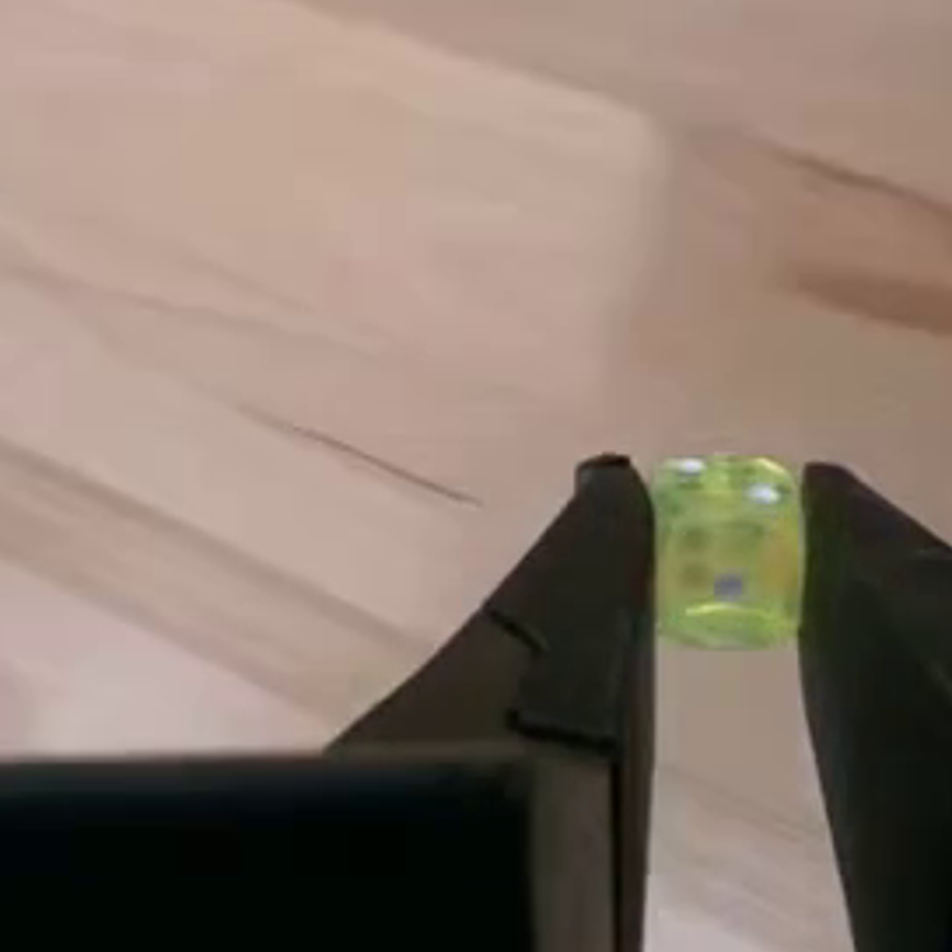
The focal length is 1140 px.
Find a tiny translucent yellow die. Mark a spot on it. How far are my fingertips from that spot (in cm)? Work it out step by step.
Where the fingertips would meet: at (737, 519), depth ≈ 10.9 cm
Tiny translucent yellow die: at (726, 551), depth ≈ 10.4 cm
Ahead = object depth − fingertip depth = 10.4 − 10.9 = -0.5 cm
Right of the fingertips ≈ -0.2 cm
Down from the fingertips ≈ 0.2 cm
Total distance = √(ahead² + right² + down²) = √((-0.5)² + (-0.2)² + 0.2²) = 0.6 cm
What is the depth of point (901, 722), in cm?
7.4
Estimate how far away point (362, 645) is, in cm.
19.4
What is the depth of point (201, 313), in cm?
19.4
